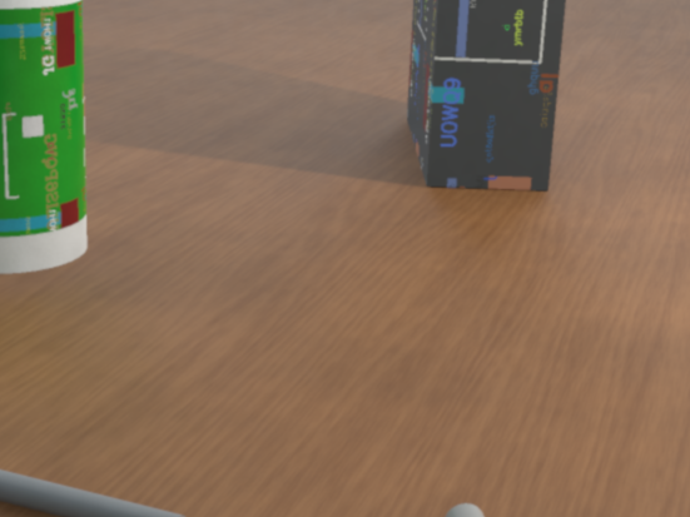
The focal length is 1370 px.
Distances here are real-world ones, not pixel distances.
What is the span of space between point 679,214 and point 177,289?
0.870ft

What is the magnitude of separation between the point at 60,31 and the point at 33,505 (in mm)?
228

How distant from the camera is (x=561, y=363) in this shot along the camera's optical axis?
0.474 meters

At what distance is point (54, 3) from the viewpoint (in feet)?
1.708

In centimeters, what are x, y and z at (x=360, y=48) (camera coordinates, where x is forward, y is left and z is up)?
(109.3, -1.2, 16.7)

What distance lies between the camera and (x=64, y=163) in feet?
1.780

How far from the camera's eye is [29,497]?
14.07 inches

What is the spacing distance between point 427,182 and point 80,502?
0.370 metres

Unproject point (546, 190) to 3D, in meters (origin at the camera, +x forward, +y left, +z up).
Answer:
(0.693, -0.102, 0.034)

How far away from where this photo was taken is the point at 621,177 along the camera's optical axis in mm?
729

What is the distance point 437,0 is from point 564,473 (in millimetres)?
330

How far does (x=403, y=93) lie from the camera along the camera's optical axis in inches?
36.37

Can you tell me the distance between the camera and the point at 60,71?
0.531m

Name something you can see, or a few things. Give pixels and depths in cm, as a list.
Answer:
- pen (60, 500): 35.4 cm

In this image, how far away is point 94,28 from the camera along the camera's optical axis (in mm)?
1130
